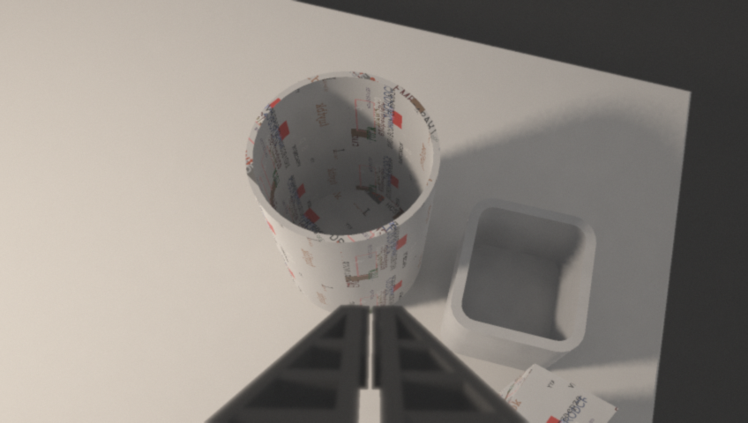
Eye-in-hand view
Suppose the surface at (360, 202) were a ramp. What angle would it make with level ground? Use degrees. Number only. 0
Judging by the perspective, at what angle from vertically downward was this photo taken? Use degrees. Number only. 24
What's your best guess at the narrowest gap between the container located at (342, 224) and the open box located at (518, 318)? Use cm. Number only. 2.6
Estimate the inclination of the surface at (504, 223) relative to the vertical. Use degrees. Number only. 0
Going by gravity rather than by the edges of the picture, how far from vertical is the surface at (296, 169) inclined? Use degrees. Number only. 0
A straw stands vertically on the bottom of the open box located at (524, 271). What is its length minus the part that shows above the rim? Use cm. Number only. 7.2
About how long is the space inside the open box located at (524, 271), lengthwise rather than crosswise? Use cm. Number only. 8.4
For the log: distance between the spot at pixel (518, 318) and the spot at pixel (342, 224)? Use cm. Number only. 15.9
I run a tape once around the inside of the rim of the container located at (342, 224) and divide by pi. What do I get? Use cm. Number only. 10.5
